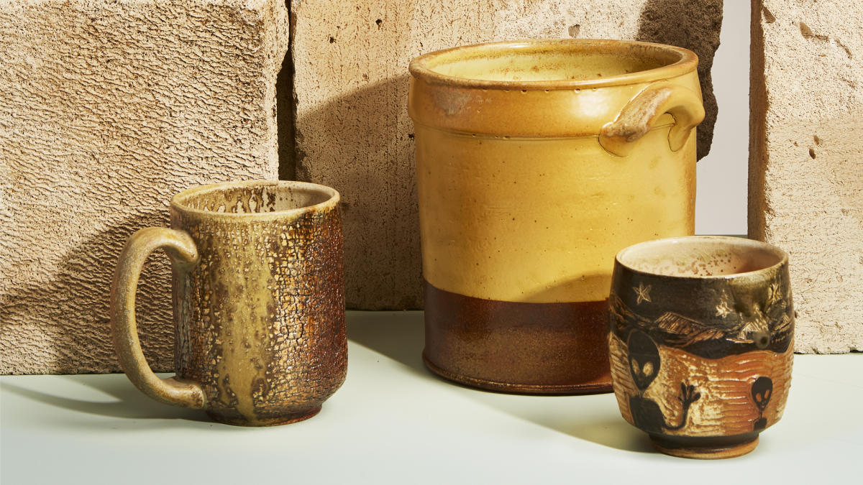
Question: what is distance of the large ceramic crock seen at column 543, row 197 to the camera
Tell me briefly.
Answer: 0.872 m, roughly.

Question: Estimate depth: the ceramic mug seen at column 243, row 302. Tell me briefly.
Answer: It's 0.836 m away.

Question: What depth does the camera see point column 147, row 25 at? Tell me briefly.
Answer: Roughly 0.896 m from the viewpoint.

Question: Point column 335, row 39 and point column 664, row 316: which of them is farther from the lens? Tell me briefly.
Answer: Point column 335, row 39 lies farther out.

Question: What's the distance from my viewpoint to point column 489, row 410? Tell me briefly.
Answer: About 0.882 m.

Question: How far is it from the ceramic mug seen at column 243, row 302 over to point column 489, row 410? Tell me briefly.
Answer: Close to 0.141 m.

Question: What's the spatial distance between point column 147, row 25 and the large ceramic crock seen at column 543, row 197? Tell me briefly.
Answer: Close to 0.225 m.

